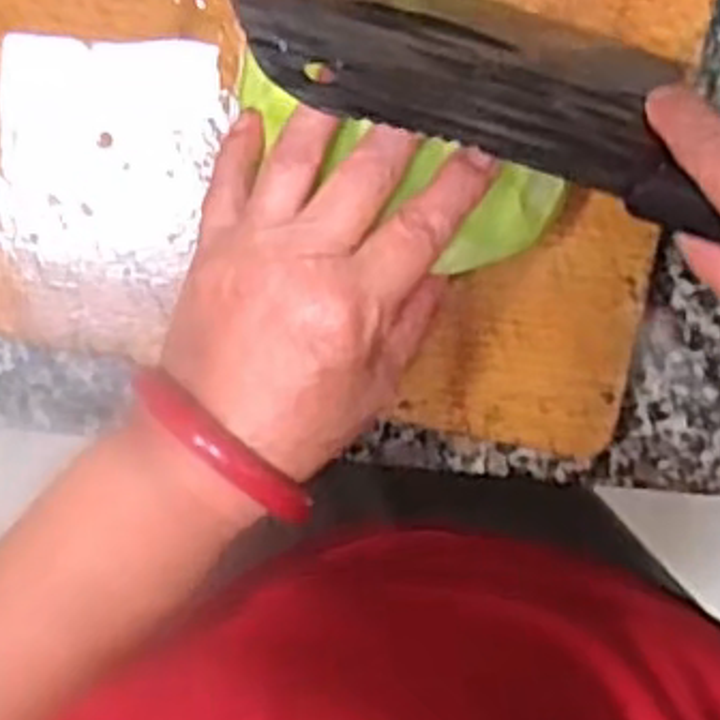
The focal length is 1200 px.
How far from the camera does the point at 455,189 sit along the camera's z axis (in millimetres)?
388

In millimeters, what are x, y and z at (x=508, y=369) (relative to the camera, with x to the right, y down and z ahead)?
(57, 3, 482)

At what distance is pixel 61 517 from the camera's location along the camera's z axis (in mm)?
381

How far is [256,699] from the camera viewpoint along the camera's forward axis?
0.284 m

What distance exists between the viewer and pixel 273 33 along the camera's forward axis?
0.370 m

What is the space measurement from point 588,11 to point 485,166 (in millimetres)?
101

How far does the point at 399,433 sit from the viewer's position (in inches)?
20.00

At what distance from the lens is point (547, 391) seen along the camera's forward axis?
0.483 meters

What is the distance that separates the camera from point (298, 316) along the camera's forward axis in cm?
37.1

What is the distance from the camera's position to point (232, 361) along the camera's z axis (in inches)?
14.96

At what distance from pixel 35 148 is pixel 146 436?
5.49 inches

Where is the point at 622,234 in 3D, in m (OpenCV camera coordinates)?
(0.101, -0.049, 0.472)

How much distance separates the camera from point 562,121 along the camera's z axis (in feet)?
1.290

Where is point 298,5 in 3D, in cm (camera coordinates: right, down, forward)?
(-2.0, -11.6, 38.0)
